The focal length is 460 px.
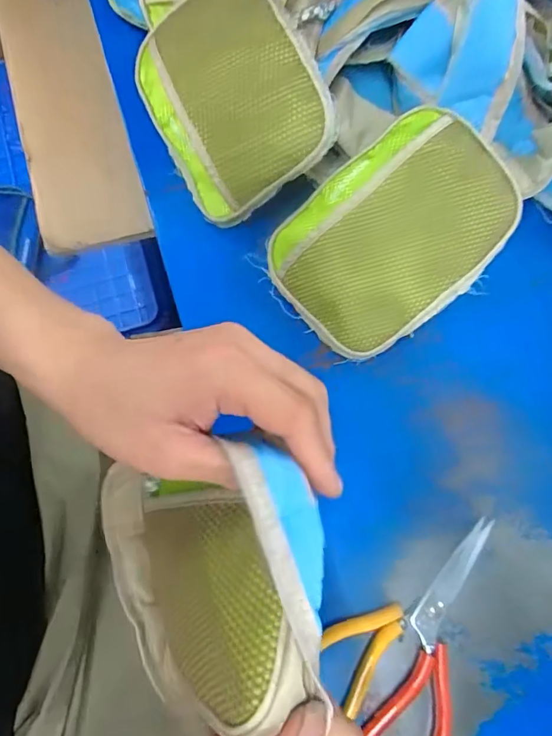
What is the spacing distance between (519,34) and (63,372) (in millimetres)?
387

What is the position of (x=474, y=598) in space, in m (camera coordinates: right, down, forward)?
(0.145, 0.168, 0.336)

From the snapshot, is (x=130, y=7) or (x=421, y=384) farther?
(x=130, y=7)

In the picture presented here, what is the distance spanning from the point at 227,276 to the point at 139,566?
0.784 ft

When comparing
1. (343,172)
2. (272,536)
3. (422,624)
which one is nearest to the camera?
(272,536)

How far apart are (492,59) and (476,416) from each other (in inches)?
10.43

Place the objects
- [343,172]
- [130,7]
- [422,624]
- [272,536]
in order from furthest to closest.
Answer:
[130,7]
[343,172]
[422,624]
[272,536]

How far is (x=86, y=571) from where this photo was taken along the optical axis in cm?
35.5

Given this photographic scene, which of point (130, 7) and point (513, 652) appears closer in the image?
point (513, 652)

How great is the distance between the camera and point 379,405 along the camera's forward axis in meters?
0.37

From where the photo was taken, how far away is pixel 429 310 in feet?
1.17

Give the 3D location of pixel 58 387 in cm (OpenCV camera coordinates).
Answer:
(-10.5, 0.9, 22.3)

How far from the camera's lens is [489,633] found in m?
0.33

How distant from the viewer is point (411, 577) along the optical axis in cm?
34.0

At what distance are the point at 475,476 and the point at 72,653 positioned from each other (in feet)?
1.09

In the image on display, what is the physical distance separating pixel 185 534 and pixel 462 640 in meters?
0.22

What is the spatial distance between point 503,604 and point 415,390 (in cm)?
16.7

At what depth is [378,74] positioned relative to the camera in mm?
406

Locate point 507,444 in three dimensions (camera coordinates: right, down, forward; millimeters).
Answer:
(185, 61, 369)

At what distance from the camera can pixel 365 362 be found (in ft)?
1.22

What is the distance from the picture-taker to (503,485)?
1.176 ft

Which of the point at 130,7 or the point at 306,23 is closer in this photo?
the point at 306,23

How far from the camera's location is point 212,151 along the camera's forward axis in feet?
1.22
